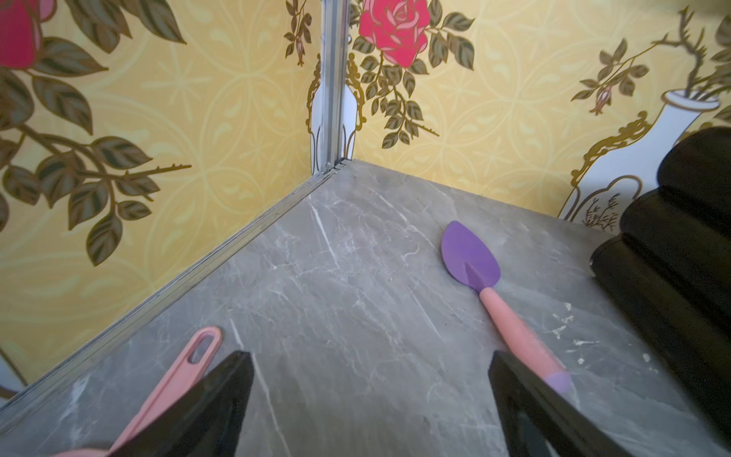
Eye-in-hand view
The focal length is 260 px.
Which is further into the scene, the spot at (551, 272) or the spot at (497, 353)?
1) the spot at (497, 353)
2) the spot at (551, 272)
2
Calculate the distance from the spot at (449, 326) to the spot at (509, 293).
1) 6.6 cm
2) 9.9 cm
2
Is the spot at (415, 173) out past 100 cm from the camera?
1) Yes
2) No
2
